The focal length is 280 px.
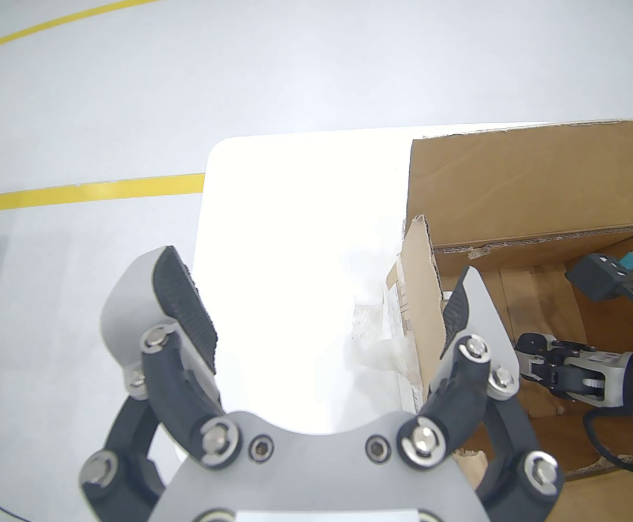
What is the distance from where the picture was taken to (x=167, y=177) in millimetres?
1276

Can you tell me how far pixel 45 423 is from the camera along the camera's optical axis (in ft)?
3.465

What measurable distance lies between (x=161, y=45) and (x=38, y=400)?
1.894 metres

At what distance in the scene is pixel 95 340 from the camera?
112.1cm

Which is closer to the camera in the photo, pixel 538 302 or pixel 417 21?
pixel 538 302

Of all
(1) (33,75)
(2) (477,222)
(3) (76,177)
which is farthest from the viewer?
(1) (33,75)

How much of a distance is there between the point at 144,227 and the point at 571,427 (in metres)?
1.473

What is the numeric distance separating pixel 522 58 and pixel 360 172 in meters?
1.470

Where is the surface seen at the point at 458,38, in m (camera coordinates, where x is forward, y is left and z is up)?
(1.304, -0.730, 1.143)

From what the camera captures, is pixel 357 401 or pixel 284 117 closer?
pixel 357 401

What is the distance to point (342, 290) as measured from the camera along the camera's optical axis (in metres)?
0.455

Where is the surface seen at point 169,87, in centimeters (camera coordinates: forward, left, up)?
(140.9, 78.6, 92.1)

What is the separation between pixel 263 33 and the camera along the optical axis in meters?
1.437

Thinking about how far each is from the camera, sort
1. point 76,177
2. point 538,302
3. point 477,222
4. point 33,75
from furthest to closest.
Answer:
point 33,75 → point 76,177 → point 538,302 → point 477,222

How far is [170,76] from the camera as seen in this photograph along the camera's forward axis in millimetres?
1429

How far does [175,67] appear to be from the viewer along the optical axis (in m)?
1.441

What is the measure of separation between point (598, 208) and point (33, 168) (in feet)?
7.143

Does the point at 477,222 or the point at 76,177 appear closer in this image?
the point at 477,222

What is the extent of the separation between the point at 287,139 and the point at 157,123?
120.4cm

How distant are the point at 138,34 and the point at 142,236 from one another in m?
1.331

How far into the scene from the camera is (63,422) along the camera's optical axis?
1.051 metres

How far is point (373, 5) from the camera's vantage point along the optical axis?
4.636ft

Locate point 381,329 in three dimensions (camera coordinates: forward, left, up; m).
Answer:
(0.434, -0.103, -0.108)
